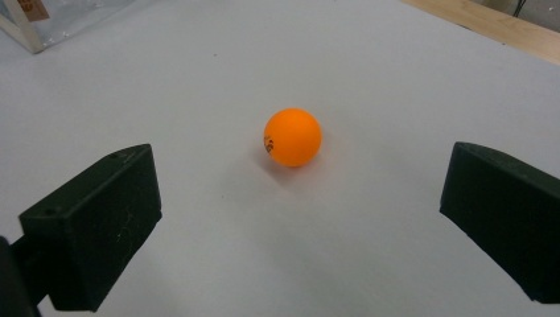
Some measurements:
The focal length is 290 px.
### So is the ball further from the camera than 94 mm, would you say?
yes

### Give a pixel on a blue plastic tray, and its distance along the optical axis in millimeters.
I can't spot any blue plastic tray.

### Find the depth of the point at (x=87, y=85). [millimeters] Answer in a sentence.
Measured from the camera, the point at (x=87, y=85) is 263 mm away.

